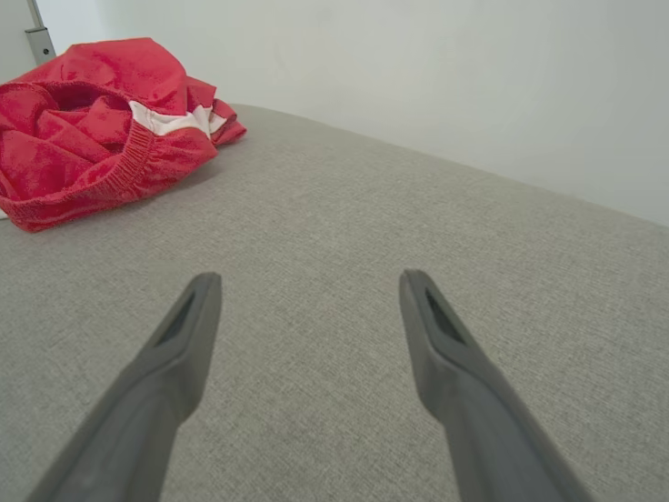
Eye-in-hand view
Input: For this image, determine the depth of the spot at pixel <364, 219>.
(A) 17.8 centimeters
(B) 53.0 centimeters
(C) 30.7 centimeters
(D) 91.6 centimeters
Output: (C)
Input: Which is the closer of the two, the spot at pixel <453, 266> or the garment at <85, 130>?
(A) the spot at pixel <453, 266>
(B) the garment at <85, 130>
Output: (A)
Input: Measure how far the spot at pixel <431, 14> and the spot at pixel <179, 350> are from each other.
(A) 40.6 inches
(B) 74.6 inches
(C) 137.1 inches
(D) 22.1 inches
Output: (D)
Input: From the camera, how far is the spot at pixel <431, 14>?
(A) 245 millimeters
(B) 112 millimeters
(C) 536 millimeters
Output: (C)
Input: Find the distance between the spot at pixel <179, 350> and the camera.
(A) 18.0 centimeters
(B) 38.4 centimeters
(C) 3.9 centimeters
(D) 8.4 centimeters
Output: (D)
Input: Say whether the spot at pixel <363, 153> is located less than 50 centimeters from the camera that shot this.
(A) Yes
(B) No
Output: (A)
